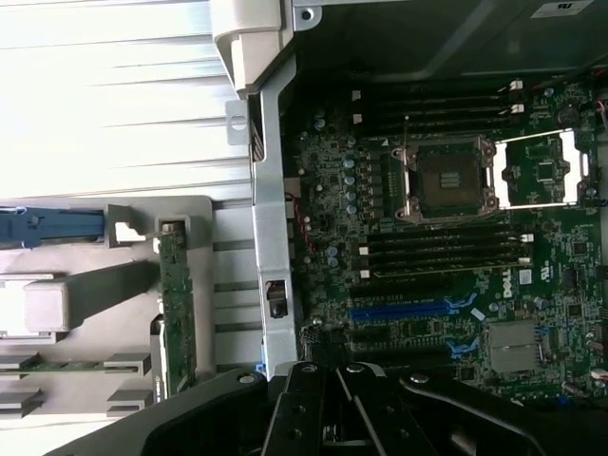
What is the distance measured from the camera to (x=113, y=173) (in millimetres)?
358

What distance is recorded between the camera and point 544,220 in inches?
13.68

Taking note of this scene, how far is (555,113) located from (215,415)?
15.42 inches

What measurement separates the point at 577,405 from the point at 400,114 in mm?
317

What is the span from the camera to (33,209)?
0.766 feet

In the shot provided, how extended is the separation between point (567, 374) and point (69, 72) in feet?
1.828

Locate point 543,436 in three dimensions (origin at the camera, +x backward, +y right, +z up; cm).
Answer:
(-7.6, 4.9, -4.2)

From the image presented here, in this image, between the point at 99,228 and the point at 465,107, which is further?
the point at 465,107

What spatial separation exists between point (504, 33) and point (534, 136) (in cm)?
11.8

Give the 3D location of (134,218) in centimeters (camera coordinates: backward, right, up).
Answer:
(-35.6, -16.1, 1.3)

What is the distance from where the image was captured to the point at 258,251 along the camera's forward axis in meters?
0.193

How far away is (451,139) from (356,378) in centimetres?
29.6

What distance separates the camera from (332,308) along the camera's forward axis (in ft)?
1.136

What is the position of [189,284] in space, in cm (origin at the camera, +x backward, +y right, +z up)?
(-33.5, -10.2, -4.7)

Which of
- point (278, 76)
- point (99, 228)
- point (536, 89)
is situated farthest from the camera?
point (536, 89)

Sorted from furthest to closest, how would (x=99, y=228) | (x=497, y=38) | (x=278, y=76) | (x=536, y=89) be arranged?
(x=536, y=89)
(x=99, y=228)
(x=497, y=38)
(x=278, y=76)

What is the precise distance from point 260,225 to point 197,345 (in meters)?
0.215

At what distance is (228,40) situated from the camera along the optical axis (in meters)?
0.197

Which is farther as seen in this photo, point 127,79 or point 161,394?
point 127,79

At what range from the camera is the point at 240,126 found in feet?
0.679

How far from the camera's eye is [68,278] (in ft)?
0.754

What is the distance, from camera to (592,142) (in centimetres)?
34.7

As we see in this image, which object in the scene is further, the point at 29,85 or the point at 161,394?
the point at 29,85
